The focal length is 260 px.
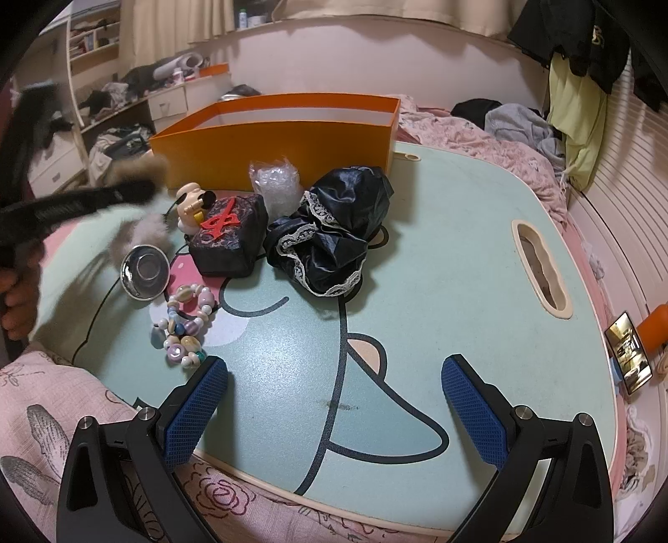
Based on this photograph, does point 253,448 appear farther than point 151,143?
No

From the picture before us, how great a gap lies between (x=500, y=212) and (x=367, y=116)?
0.622 ft

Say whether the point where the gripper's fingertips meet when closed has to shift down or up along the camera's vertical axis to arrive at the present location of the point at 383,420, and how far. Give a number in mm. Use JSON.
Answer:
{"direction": "down", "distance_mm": 29}

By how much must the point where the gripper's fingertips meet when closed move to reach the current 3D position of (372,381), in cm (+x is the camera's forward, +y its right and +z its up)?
(-0.3, 1.9, -1.2)

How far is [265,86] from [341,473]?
1.91m

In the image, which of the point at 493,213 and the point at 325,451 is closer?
the point at 325,451

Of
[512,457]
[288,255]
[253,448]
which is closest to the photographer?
[512,457]

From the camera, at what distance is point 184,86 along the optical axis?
101.9 centimetres

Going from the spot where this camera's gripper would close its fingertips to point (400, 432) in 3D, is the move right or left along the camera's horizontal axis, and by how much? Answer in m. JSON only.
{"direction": "right", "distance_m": 0.031}

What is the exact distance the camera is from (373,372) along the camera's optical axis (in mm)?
129

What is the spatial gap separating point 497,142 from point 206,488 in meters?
1.27

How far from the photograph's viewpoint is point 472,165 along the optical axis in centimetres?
27.2

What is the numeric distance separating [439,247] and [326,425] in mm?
146

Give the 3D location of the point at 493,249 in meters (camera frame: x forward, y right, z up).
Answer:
(0.184, 0.132, 0.031)

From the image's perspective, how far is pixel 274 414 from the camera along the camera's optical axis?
11.5cm

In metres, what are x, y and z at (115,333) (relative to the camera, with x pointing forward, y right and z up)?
(0.139, -0.161, -0.035)

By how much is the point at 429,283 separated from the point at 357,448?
111 millimetres

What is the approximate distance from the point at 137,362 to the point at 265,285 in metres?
0.10

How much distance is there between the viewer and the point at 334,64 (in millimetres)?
1102

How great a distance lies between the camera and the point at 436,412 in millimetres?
113

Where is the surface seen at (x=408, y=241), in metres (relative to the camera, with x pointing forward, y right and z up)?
(0.187, 0.056, 0.033)

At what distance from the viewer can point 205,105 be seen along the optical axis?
4.026 feet

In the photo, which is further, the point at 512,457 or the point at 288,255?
the point at 288,255

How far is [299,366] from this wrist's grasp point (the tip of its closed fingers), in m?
0.02

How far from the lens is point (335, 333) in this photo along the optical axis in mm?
143

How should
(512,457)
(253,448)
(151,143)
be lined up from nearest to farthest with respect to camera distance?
(512,457)
(253,448)
(151,143)

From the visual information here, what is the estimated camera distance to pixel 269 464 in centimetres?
9.9
